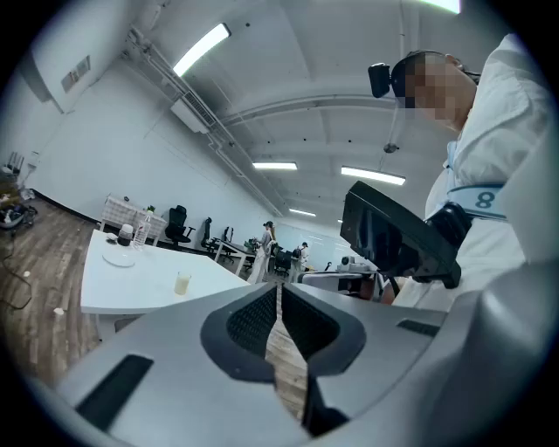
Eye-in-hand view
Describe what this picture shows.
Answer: A wide-angle view past a gripper's dark jaws shows a large white room with a white table on the left, a person in white with a headset on the right, and more people and chairs in the background.
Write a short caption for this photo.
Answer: A gripper's-eye view of a bright, white-walled workspace.
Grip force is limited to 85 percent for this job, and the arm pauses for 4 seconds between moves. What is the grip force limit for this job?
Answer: The grip force limit is 85 percent.
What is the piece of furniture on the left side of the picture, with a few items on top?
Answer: A white table
Between the cup located at (182, 282) and the spot at (226, 120), which is further from where the shot was taken?
Answer: spot at (226, 120)
